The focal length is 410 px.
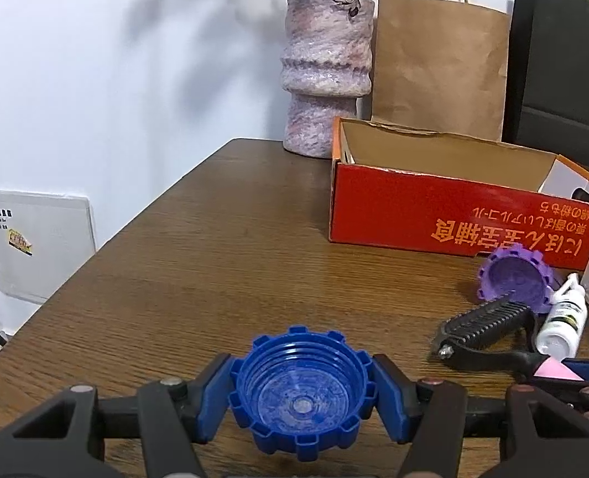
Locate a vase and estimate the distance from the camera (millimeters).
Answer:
(326, 71), 517 millimeters

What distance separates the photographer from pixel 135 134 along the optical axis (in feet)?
2.42

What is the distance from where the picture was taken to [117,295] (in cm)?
26.2

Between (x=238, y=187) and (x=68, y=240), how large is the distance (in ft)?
2.03

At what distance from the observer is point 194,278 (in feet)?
0.94

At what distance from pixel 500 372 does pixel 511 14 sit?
0.60 meters

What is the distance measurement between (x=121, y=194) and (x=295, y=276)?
62.9 cm

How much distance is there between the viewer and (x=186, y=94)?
0.69 meters

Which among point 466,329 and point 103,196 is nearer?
point 466,329

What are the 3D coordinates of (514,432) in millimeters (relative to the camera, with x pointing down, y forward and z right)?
(40, 70, 46)

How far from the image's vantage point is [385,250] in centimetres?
34.1

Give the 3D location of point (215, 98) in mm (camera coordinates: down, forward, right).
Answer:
(-248, 686, -139)

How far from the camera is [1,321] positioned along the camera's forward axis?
3.492 ft

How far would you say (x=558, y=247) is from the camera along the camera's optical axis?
1.057 ft

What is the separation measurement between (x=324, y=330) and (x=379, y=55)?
18.96 inches

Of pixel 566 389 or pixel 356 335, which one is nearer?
pixel 566 389

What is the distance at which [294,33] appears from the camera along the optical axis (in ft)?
1.69

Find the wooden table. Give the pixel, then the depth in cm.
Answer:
(173,280), 28.2 cm

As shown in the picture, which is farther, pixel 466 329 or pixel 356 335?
pixel 356 335

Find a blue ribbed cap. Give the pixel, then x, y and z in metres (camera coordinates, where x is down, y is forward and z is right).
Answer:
(301, 383), at (0.052, 0.142, 0.002)
